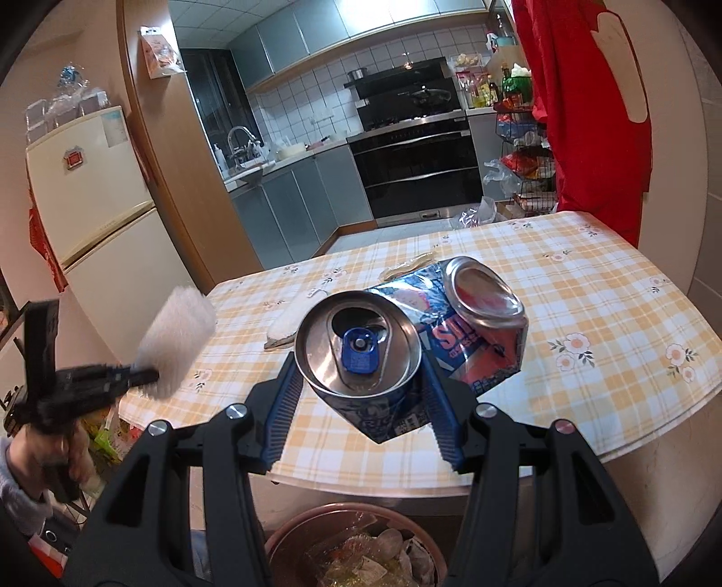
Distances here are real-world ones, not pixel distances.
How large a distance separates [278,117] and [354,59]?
101.9cm

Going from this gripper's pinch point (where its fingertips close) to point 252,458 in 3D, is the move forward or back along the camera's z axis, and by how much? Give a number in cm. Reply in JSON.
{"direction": "back", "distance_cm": 6.8}

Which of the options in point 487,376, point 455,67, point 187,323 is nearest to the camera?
point 487,376

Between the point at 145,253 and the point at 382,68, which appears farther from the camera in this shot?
the point at 382,68

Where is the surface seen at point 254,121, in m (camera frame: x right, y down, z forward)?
(-1.101, -1.741, 2.338)

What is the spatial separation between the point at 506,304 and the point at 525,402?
0.196 meters

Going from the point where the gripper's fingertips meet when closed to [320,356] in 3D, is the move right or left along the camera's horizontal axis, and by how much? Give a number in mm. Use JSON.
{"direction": "left", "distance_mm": 18}

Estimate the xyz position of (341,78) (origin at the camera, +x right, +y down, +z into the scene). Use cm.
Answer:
(-18.1, -197.4, 204.2)

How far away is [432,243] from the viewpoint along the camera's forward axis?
0.642 m

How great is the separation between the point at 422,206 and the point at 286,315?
71.19 inches

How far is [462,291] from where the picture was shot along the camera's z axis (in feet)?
0.442

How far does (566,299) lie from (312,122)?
108.91 inches

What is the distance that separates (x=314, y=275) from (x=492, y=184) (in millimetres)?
1341

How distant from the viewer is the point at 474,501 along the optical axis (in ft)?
0.147

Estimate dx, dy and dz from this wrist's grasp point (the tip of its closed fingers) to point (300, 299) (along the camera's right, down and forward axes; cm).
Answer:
(-12.8, -1.6, 43.9)

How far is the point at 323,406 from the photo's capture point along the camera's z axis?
0.340m

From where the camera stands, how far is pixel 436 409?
8.9 centimetres

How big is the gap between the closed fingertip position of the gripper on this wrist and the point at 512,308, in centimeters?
8.2

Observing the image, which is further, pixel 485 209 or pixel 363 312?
pixel 485 209

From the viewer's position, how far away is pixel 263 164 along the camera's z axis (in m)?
1.435

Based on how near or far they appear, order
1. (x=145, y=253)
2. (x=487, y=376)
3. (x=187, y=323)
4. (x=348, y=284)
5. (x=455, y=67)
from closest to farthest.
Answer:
1. (x=487, y=376)
2. (x=187, y=323)
3. (x=348, y=284)
4. (x=145, y=253)
5. (x=455, y=67)

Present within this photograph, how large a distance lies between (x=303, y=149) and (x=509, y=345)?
240.3 cm

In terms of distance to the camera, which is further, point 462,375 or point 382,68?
point 382,68

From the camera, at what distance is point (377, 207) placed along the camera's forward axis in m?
2.183

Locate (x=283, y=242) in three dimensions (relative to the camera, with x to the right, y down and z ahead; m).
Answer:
(-0.481, -0.294, 1.663)

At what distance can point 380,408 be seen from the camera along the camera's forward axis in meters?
0.101

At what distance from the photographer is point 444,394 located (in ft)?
0.280
